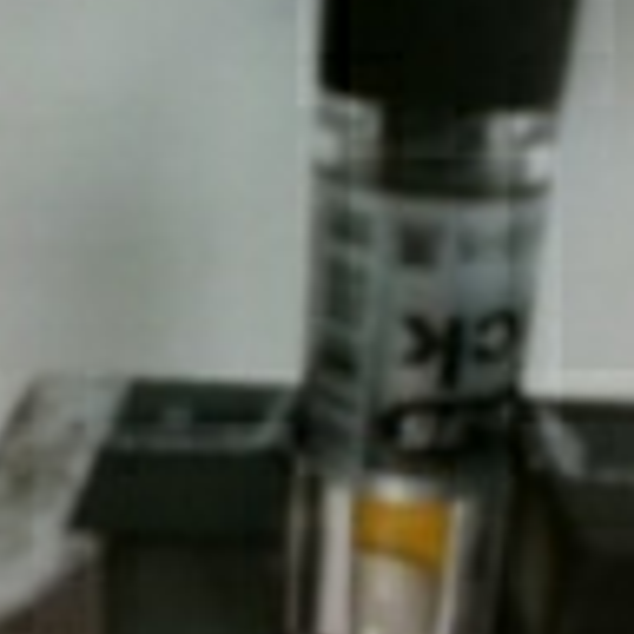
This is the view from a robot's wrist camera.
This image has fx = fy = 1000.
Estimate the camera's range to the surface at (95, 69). 13.1 cm or so.
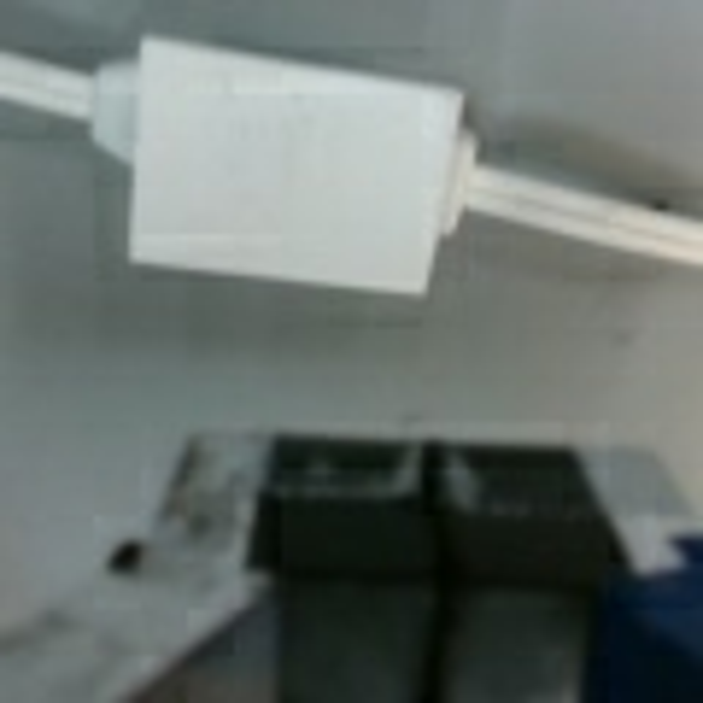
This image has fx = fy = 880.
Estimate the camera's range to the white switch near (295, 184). 12.6 cm or so.
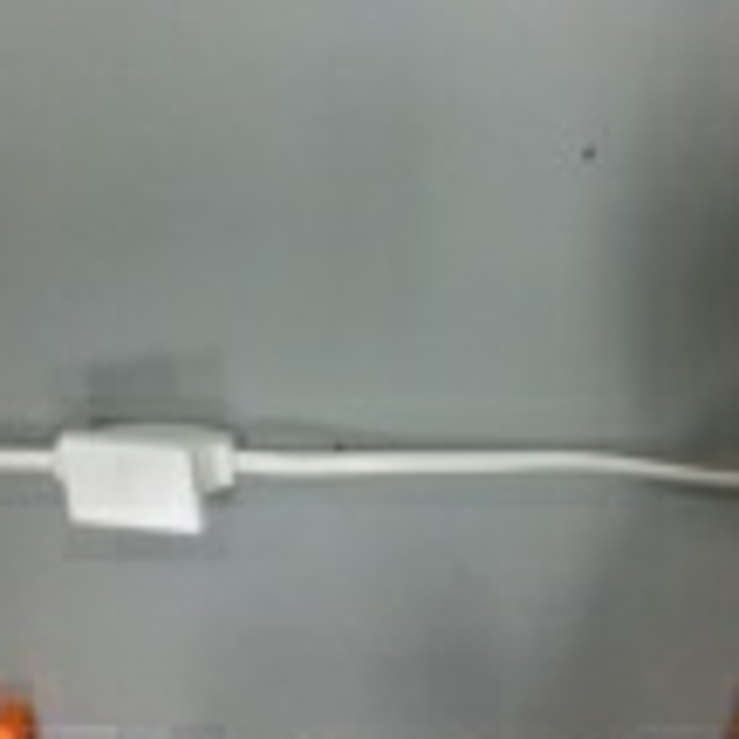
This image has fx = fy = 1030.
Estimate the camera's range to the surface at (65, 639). 37.7 cm or so.
